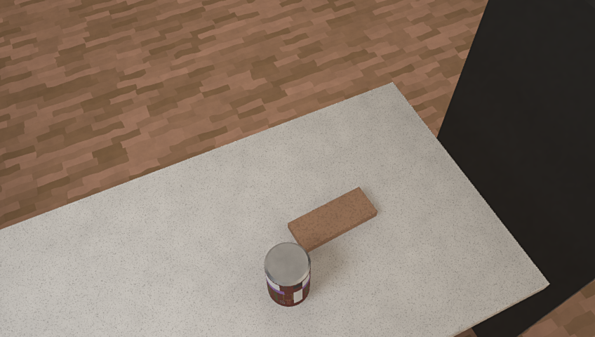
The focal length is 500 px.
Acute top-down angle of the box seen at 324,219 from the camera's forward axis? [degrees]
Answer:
61 degrees
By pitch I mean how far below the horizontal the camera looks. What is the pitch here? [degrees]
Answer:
57 degrees
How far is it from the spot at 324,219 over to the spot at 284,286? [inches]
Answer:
8 inches
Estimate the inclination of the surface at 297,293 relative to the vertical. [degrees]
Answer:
0 degrees
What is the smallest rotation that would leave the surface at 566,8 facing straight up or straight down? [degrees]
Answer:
90 degrees
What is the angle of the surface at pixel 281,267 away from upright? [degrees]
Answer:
90 degrees
